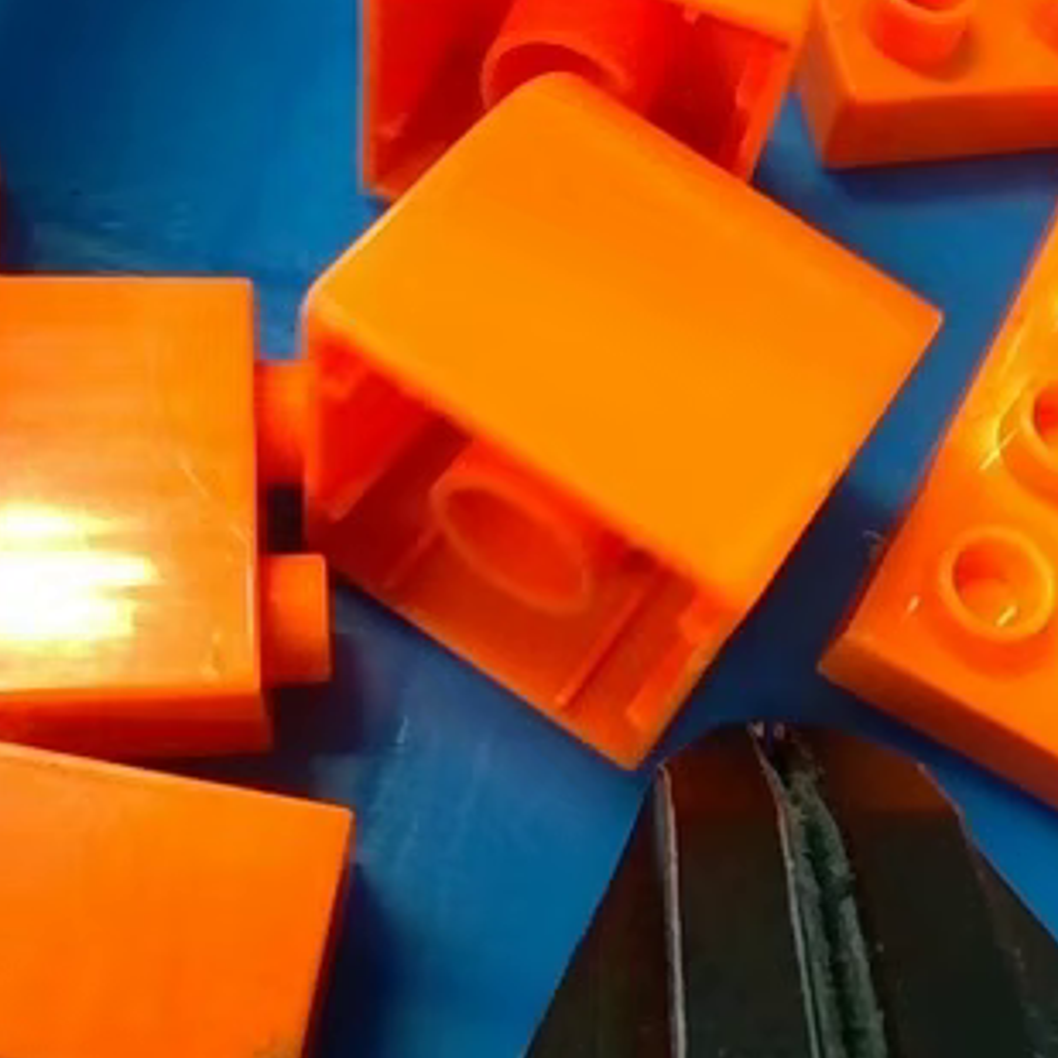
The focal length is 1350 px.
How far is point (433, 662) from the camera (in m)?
0.104
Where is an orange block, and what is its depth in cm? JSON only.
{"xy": [604, 429], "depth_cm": 8.2}
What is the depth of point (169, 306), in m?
0.096
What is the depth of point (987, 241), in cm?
12.6
